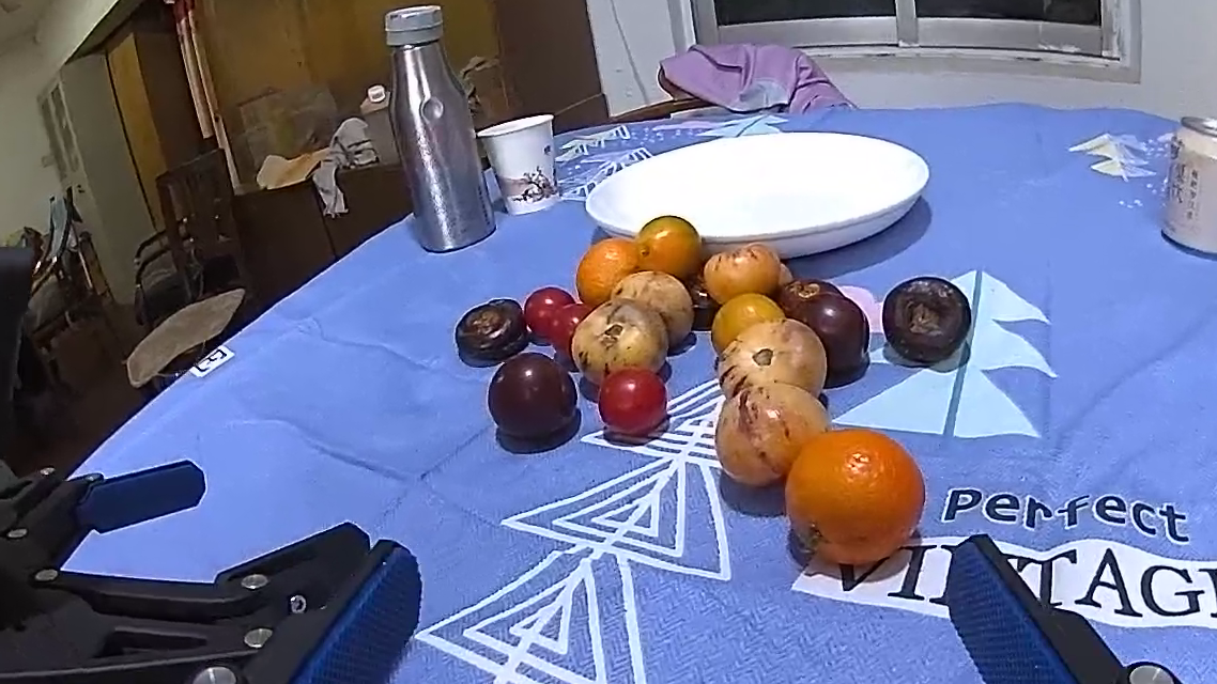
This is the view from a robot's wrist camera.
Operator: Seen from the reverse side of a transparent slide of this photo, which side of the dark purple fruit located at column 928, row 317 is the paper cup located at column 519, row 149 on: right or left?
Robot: right
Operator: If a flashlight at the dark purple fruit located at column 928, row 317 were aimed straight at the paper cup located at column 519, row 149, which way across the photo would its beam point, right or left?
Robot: left
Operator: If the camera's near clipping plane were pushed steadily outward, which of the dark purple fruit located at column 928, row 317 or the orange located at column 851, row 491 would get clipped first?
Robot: the orange
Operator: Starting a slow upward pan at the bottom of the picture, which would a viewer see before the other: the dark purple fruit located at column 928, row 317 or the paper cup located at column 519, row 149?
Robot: the dark purple fruit
